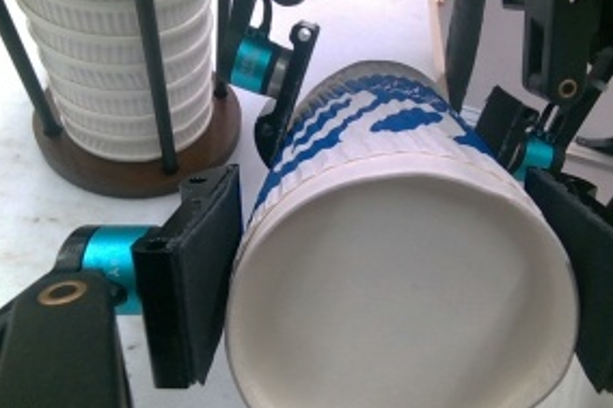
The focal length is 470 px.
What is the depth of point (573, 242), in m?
0.088
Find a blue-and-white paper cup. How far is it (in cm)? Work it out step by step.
Position in the image: (404, 305)
Opposite edges: (246, 401), (508, 176)
Size in the image = √((508 - 246)² + (401 - 176)²) = 345 px
True size ≈ 5.9 cm
Distance from the camera = focal length · true size / size in the image = 470 · 5.9 / 345 = 8.0 cm
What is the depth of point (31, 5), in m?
0.181
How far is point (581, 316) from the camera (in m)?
0.084
